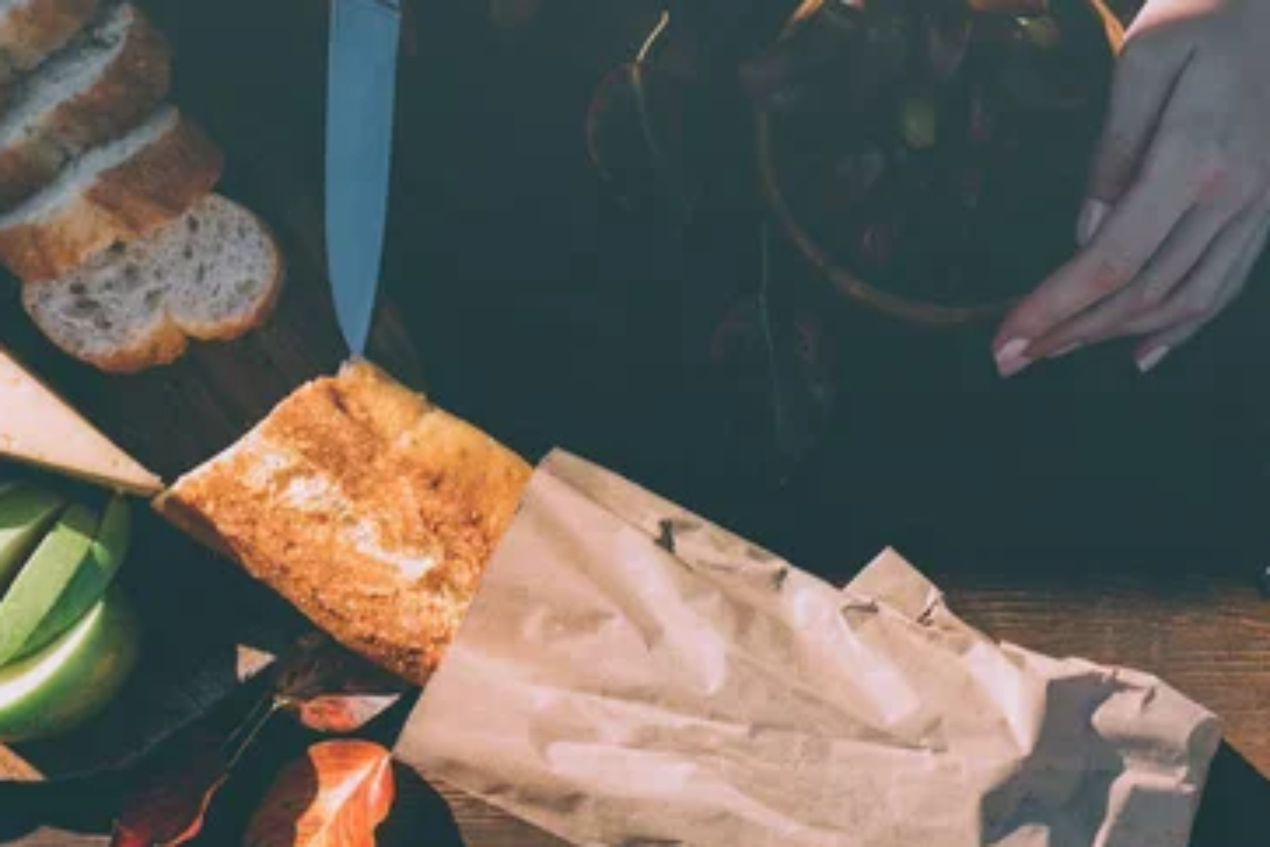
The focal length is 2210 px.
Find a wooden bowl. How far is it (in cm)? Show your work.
Location: (844, 271)
Edges: (823, 278), (1124, 29)
Size in pixels = √((1124 − 823)² + (278 − 29)²) = 391 px
Physical size ≈ 13.8 cm
Distance = focal length × physical size ÷ size in pixels = 2210 × 13.8 ÷ 391 = 78.0 cm
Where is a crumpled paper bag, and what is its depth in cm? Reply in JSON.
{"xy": [827, 768], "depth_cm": 74.4}
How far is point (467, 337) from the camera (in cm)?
85.1
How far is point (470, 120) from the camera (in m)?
0.855
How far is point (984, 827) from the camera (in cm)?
74.1
